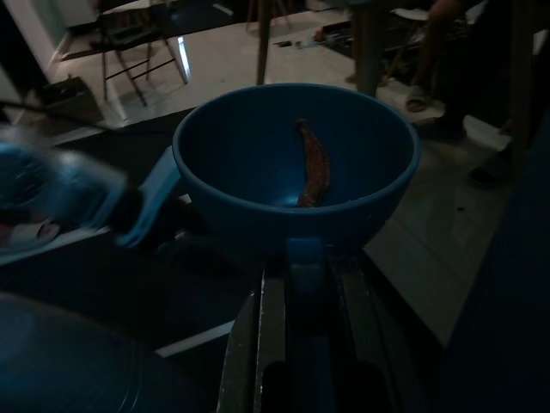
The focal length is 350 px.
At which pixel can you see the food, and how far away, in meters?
[314,169], 0.167 meters

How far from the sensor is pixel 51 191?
30.7cm

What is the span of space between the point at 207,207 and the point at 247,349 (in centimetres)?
5.2

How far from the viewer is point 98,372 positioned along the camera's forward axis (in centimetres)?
25.4

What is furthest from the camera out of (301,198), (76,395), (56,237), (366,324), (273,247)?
(56,237)

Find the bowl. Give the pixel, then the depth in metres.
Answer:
(296, 154), 0.185 metres

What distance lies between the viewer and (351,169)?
0.177 m

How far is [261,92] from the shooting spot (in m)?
0.165

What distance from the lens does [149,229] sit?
0.355 metres

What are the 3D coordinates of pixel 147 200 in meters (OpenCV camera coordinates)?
(-0.128, -0.002, 0.350)

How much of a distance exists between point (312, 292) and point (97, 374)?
238 millimetres

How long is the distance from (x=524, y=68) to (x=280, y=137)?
0.970m

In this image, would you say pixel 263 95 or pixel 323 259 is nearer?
pixel 323 259

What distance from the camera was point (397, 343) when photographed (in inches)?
2.80

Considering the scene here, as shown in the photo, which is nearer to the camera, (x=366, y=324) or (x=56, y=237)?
(x=366, y=324)

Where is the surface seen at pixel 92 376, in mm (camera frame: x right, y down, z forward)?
(-131, 125, 250)

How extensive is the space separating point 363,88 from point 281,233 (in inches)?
32.11

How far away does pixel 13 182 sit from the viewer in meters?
0.291

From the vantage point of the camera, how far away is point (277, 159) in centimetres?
18.5
